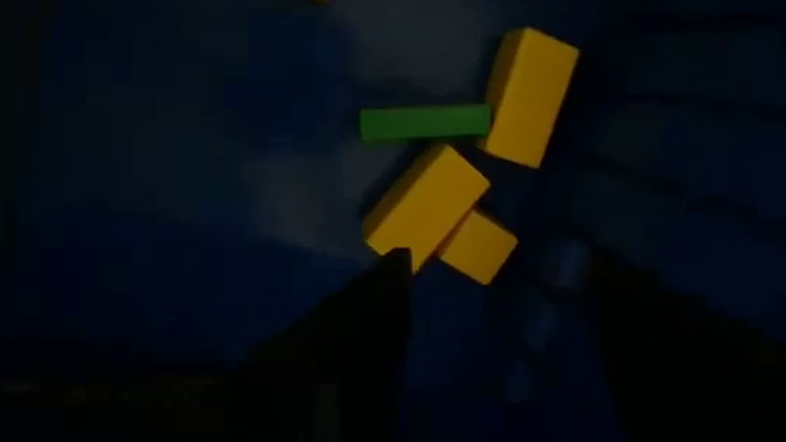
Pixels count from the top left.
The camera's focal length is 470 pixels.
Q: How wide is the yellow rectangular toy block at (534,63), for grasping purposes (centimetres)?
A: 4 centimeters
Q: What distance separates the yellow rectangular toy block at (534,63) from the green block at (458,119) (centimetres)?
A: 4 centimeters
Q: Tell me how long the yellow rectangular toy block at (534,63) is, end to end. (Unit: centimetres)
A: 6 centimeters
